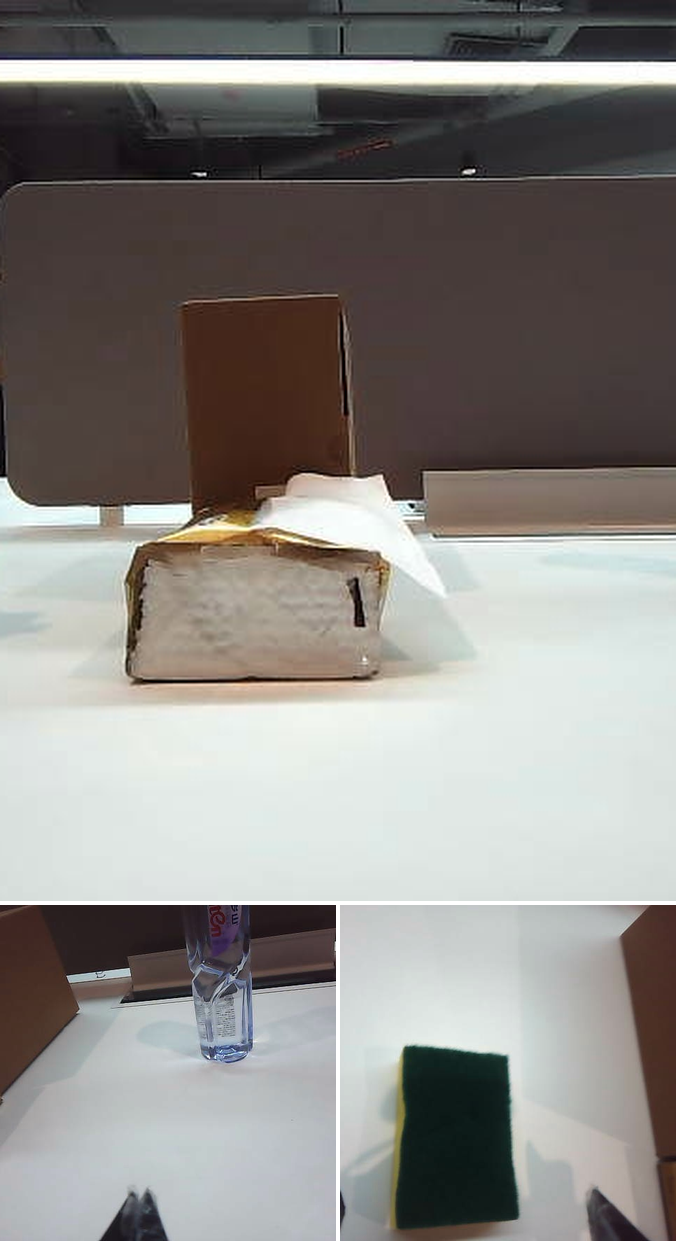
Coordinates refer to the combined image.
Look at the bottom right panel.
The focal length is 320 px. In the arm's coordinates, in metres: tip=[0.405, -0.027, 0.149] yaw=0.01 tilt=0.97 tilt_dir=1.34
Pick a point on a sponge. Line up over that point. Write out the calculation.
Sponge: pixel (456, 1140)
Where the gripper would land: (422, 1206)
Offset right in the image ≈ 0.015 m
Offset up in the image ≈ 0.036 m
Image right, in the arm's axes = (cos(yaw), sin(yaw)) = (cos(0.01), sin(0.01)) = (1.000, 0.010)
Image up, in the arm's axes = (-sin(yaw), cos(yaw)) = (-0.010, 1.000)
Move = offset right × image right + offset up × image up = 0.015 × (1.000, 0.010) + 0.036 × (-0.010, 1.000) = (0.015, 0.036) m
New position = tip + move = (0.405, -0.027) + (0.015, 0.036) = (0.420, 0.009) m
Length of the move = √(0.015² + 0.036²) = 0.039 m
Lined up to begin with (within 0.02 m)? 0.039 ≥ 0.02, so no
